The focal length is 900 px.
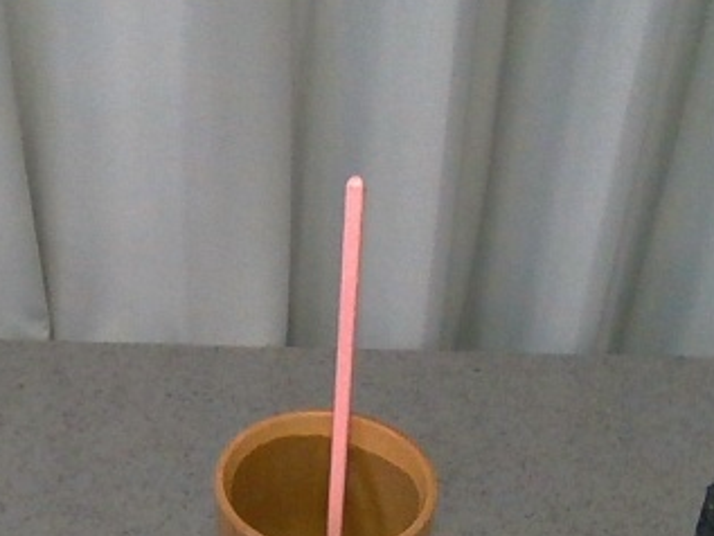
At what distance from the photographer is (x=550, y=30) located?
1.973 ft

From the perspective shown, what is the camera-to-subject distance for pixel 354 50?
0.58 metres

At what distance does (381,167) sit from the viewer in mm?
604

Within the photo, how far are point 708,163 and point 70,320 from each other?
1.529 feet

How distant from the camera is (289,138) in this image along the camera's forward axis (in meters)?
0.59

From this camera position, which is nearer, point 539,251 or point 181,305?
point 181,305

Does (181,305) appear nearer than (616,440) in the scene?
No

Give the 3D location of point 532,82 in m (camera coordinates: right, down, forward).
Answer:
(0.114, -0.123, 0.619)

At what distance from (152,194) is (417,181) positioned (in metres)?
0.17

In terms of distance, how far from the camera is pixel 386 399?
59.5cm

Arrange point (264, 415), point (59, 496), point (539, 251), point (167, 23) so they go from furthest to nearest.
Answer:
point (539, 251) > point (264, 415) > point (167, 23) > point (59, 496)

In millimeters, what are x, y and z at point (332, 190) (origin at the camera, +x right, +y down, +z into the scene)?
(-19, -53, 624)

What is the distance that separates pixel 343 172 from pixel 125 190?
0.15 metres

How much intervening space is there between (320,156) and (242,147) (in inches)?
2.70

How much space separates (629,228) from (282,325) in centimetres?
25.0

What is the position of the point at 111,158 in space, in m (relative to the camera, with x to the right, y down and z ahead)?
(-0.163, -0.073, 0.581)

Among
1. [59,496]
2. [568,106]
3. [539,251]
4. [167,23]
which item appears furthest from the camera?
[539,251]

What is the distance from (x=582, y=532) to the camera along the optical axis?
50.0cm

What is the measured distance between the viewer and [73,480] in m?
0.50

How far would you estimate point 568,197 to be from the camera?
2.080ft

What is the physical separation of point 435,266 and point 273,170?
0.13m

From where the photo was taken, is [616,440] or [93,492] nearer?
[93,492]

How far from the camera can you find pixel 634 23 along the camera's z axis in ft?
1.86
